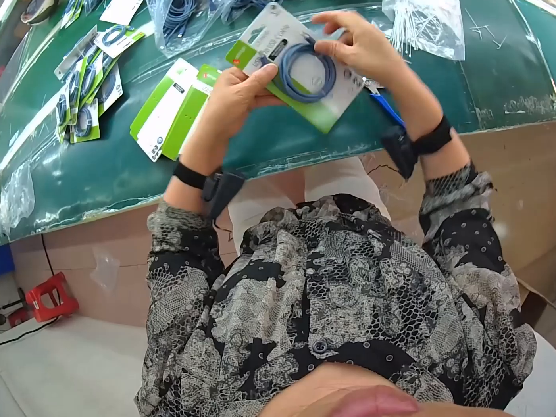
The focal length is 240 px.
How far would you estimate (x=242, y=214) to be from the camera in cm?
63.4

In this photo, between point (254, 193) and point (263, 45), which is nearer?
point (263, 45)

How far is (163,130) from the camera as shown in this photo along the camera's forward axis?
16.21 inches

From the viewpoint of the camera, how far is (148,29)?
0.41 meters

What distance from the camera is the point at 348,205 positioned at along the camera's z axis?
47.7 cm

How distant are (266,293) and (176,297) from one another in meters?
0.12

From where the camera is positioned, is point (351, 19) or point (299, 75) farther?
point (299, 75)

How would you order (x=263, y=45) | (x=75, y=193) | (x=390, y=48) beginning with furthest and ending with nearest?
(x=75, y=193) > (x=263, y=45) > (x=390, y=48)

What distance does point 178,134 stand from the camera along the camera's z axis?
1.333 ft

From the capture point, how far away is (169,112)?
1.319ft

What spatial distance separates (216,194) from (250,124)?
20.2cm

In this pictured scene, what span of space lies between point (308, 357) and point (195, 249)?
0.761 feet

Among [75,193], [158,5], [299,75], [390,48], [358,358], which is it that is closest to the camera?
[358,358]

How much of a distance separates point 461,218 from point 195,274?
36.8 cm

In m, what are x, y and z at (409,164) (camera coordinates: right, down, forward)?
(0.183, -0.059, 0.300)

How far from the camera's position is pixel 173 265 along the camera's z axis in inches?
12.10

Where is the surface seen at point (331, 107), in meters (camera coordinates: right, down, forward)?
(0.075, -0.141, 0.315)

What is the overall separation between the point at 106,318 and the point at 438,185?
7.996 ft

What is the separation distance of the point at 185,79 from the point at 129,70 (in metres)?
0.21

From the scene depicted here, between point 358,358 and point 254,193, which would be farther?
point 254,193

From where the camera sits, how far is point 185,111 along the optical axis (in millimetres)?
394

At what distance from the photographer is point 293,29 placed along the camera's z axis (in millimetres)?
247

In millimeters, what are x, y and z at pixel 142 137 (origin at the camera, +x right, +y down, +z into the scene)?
(-273, -139, 419)
